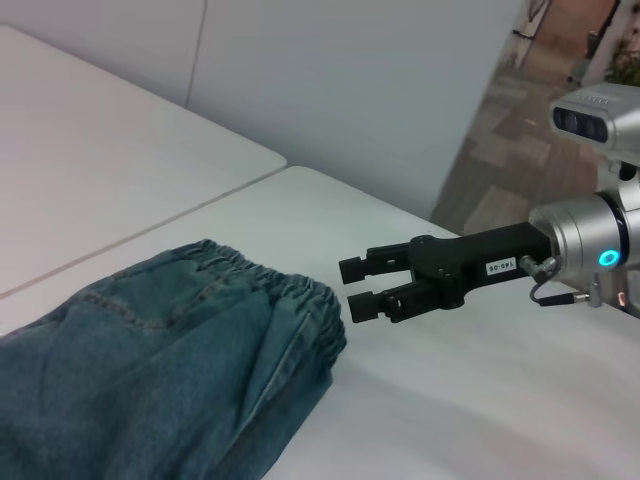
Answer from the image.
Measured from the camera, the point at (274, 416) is 37.6 centimetres away.
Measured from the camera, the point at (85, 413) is 34.1 centimetres away.
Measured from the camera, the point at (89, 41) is 90.8 centimetres away.
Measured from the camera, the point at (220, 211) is 62.3 centimetres away.
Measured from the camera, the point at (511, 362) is 53.5 centimetres away.
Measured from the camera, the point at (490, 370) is 51.5 centimetres away.
